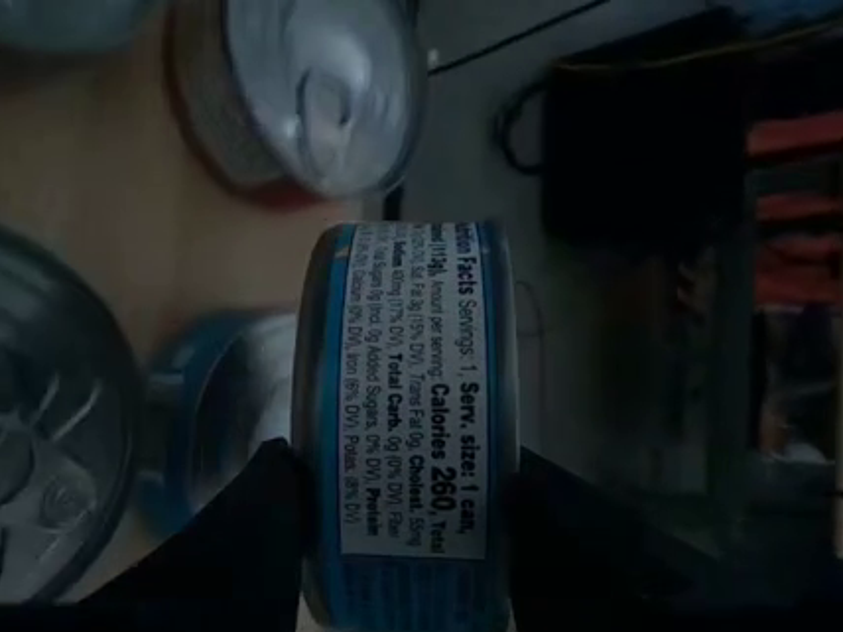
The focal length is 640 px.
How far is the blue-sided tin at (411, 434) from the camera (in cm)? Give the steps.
Physical size ≈ 3.2 cm
Edge pixels: (292, 434), (517, 434)
Size in the image = 517 − 292 = 225 px
Distance from the camera = focal length × physical size ÷ size in the image = 640 × 3.2 ÷ 225 = 9.1 cm
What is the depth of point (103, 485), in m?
0.150
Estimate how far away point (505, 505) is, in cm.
9.1
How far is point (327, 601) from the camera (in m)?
0.100
